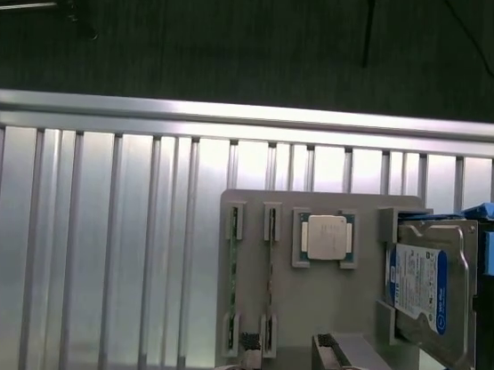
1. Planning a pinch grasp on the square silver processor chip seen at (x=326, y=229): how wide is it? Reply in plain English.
Width-wise, the square silver processor chip seen at (x=326, y=229) comes in at 3.8 centimetres.
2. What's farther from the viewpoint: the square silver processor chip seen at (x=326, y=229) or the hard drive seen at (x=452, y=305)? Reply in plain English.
Of the pair the square silver processor chip seen at (x=326, y=229) and the hard drive seen at (x=452, y=305), the one farther out is the square silver processor chip.
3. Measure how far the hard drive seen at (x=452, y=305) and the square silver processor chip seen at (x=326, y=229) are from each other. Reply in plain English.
The 3D distance between the hard drive seen at (x=452, y=305) and the square silver processor chip seen at (x=326, y=229) comes to 13.7 centimetres.
